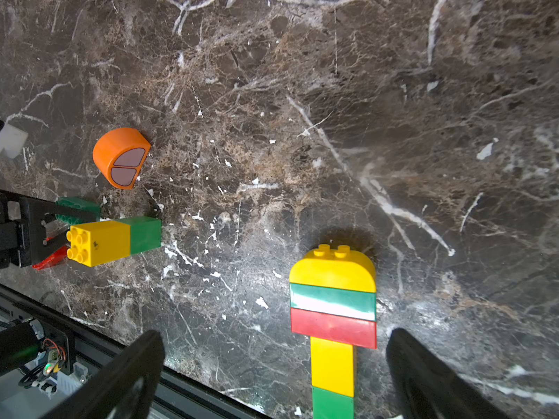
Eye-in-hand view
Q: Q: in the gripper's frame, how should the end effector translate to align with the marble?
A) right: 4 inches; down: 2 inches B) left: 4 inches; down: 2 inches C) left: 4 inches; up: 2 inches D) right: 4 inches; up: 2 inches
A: D
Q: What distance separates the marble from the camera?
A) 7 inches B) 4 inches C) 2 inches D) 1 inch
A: A
